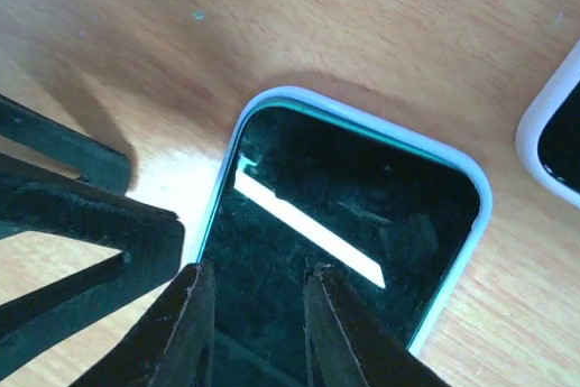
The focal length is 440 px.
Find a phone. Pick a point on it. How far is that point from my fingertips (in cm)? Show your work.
Where the fingertips would meet: at (258, 285), depth ~ 9.5 cm
Phone: at (324, 182), depth ~ 13.4 cm
Ahead = object depth - fingertip depth = 13.4 - 9.5 = 3.9 cm
Right of the fingertips ~ 2.0 cm
Down from the fingertips ~ -1.8 cm
Distance = sqrt(ahead**2 + right**2 + down**2) = sqrt(3.9**2 + 2.0**2 + (-1.8)**2) = 4.7 cm
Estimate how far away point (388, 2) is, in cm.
12.6
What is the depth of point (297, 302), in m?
0.144
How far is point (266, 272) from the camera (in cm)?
14.5
